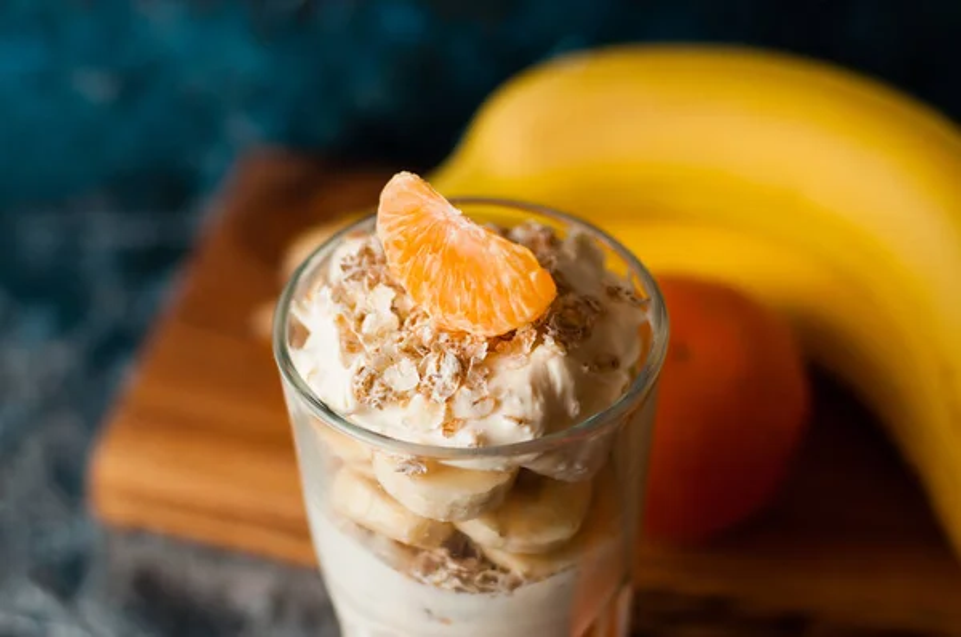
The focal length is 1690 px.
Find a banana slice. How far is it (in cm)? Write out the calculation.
Position in the image: (442, 487)
Edge pixels: (377, 477), (503, 496)
Size in pixels = sqrt((503 - 377)^2 + (496 - 477)^2) = 127 px
Actual size: about 2.4 cm
Depth = focal length * actual size / size in pixels = 1690 * 2.4 / 127 = 31.9 cm
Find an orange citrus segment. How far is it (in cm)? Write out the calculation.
Position in the image: (458, 263)
Edge pixels: (380, 202), (532, 320)
Size in pixels = sqrt((532 - 380)^2 + (320 - 202)^2) = 192 px
Actual size: about 3.6 cm
Depth = focal length * actual size / size in pixels = 1690 * 3.6 / 192 = 31.7 cm
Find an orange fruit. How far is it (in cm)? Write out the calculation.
Position in the image: (721, 412)
Edge pixels: (702, 540), (737, 293)
Size in pixels = sqrt((737 - 702)^2 + (540 - 293)^2) = 249 px
Actual size: about 6.2 cm
Depth = focal length * actual size / size in pixels = 1690 * 6.2 / 249 = 42.1 cm
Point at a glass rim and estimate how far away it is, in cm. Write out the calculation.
Position in the image: (494, 450)
Edge pixels: (276, 357), (667, 341)
Size in pixels = sqrt((667 - 276)^2 + (357 - 341)^2) = 391 px
Actual size: about 7.5 cm
Depth = focal length * actual size / size in pixels = 1690 * 7.5 / 391 = 32.4 cm
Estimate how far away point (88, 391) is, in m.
0.54
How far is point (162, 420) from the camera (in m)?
0.48
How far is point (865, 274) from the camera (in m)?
0.46
